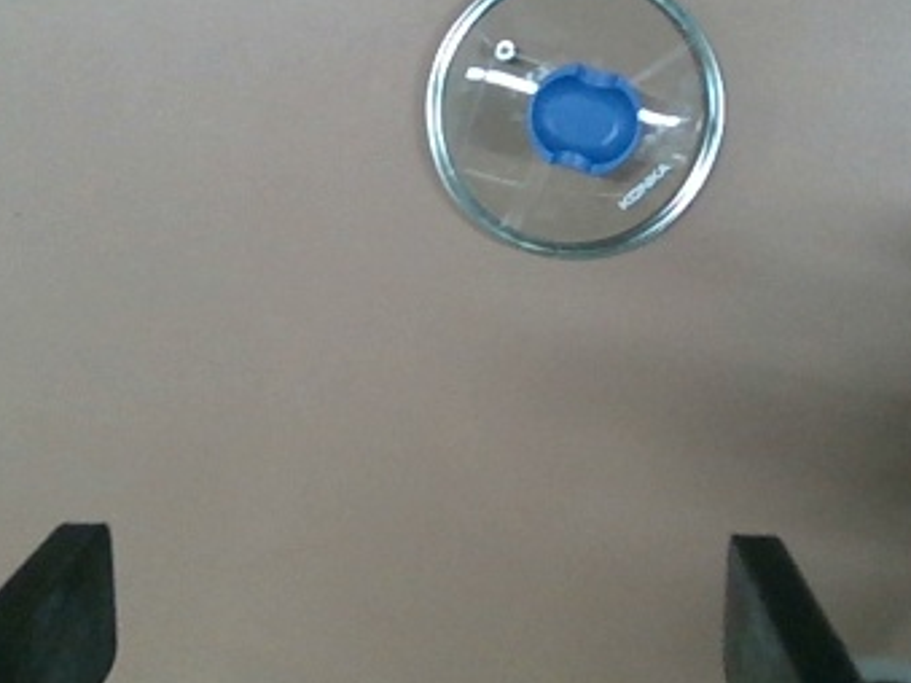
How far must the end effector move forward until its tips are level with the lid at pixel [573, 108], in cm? 40.4 cm
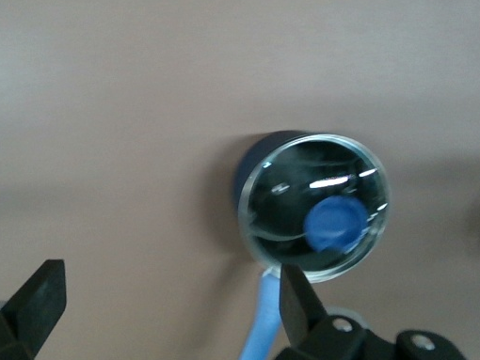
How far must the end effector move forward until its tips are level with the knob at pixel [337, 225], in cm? 19.8 cm
